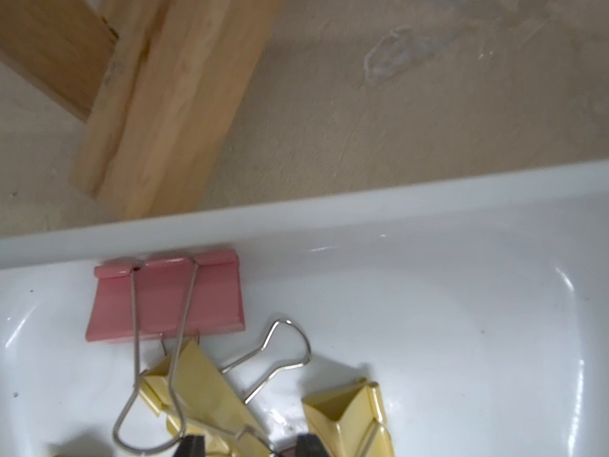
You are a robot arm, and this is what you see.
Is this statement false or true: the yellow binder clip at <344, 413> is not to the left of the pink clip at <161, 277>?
true
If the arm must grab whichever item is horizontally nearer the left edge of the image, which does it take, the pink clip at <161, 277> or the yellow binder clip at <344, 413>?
the pink clip
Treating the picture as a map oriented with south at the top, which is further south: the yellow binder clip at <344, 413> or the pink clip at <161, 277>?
the pink clip
